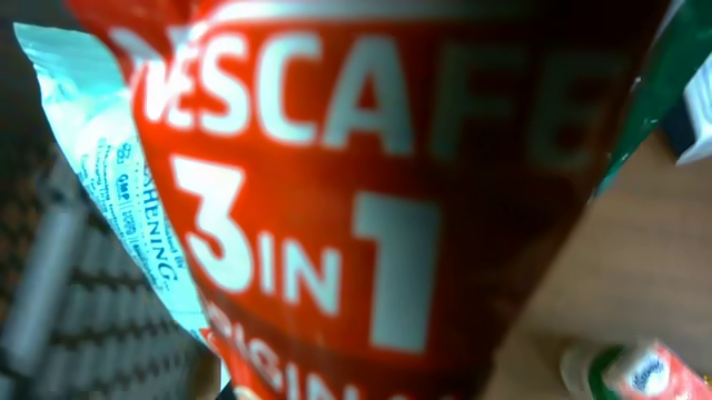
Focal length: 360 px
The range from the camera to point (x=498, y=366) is 40.7 cm.
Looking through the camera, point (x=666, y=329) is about 40.2 cm away.
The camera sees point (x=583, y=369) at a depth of 35.2 cm.
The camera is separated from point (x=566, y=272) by 43.0 cm.
